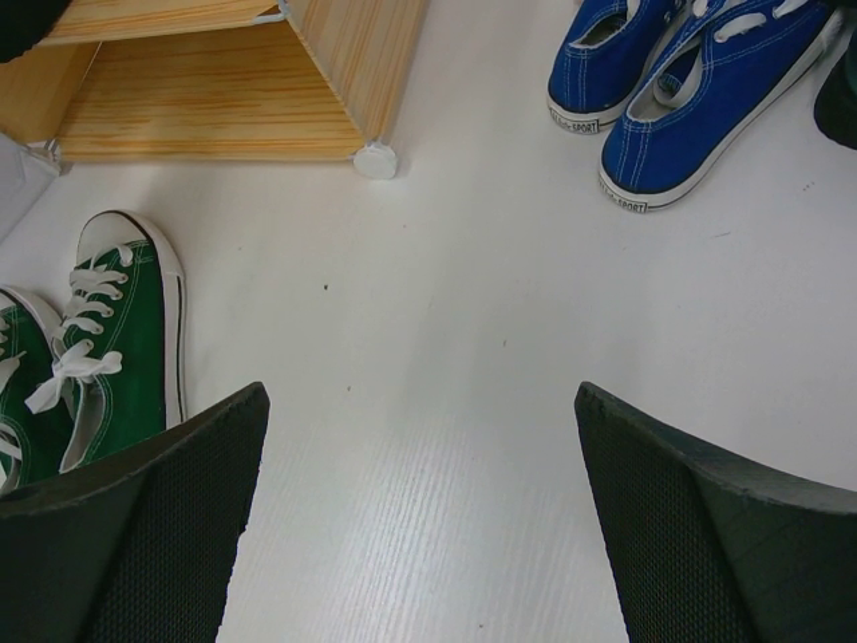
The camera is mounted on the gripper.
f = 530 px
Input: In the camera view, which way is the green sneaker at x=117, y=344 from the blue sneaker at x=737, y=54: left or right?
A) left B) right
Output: A) left
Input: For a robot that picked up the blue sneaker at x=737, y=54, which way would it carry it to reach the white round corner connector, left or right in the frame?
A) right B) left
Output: B) left
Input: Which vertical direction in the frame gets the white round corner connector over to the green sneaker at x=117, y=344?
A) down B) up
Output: A) down
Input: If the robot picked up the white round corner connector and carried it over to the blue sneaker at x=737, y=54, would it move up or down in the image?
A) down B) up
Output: B) up
